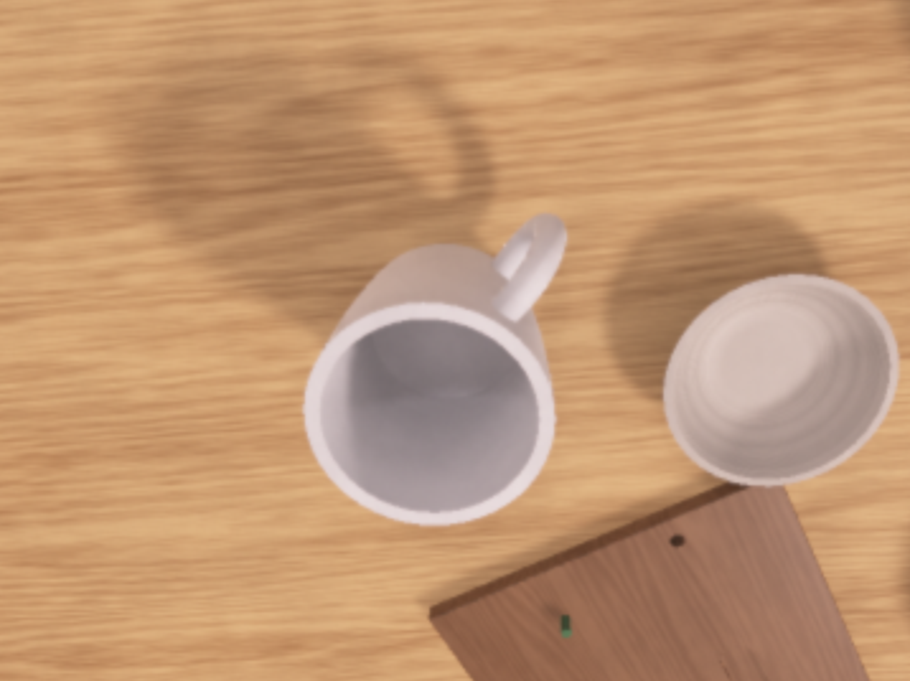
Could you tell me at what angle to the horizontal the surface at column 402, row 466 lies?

About 88 deg

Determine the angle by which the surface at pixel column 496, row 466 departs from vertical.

About 1 deg

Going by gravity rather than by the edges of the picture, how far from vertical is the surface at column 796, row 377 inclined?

About 90 deg

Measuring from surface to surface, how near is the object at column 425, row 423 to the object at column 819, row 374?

About 4.5 cm

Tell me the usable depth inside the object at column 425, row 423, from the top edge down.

About 7.3 cm

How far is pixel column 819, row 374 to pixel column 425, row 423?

About 15.2 cm

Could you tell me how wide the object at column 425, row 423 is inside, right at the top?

About 6.5 cm

